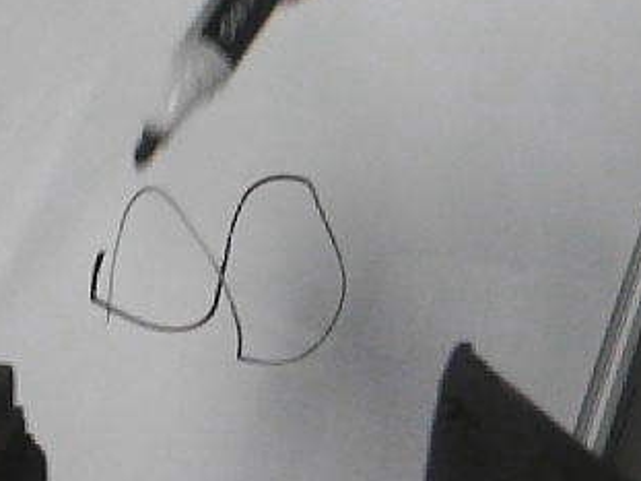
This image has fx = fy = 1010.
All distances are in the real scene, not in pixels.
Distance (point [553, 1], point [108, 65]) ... 220 mm.
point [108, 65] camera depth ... 377 mm.
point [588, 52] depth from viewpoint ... 489 mm.
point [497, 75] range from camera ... 461 mm.
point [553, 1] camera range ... 480 mm.
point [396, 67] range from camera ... 436 mm.
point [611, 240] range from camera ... 488 mm.
